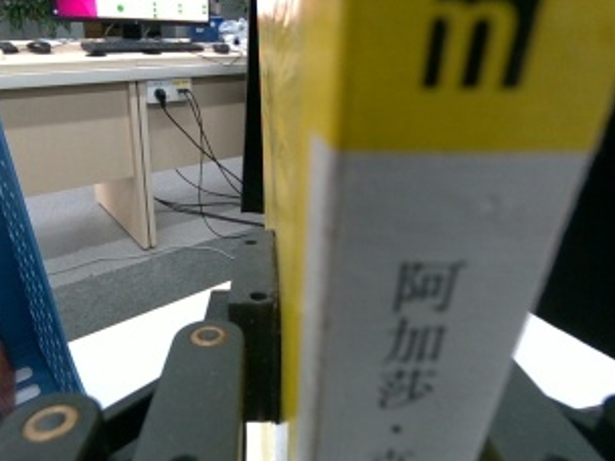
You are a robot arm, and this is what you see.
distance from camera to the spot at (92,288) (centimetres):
150.7
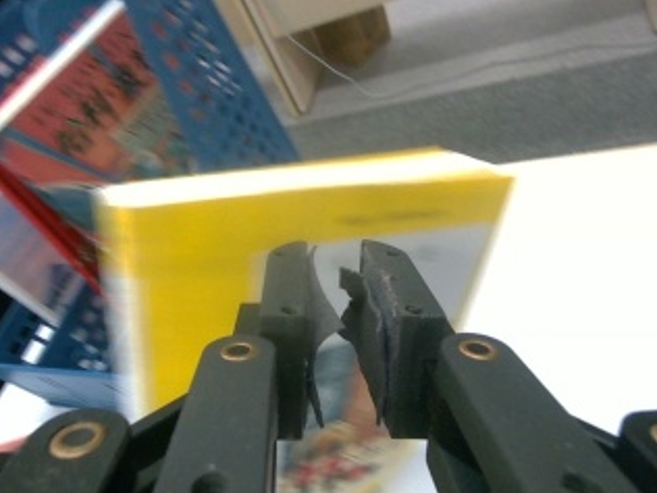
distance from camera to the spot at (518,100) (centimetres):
143.7
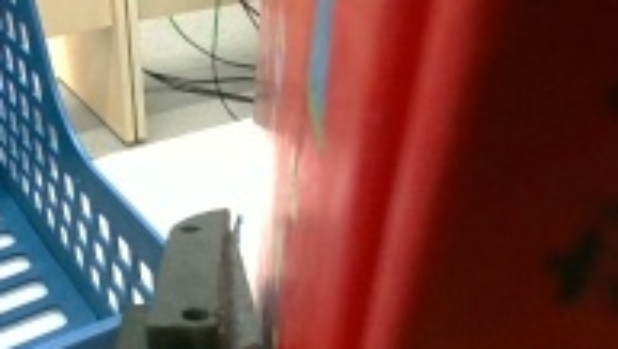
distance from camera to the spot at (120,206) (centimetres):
23.0
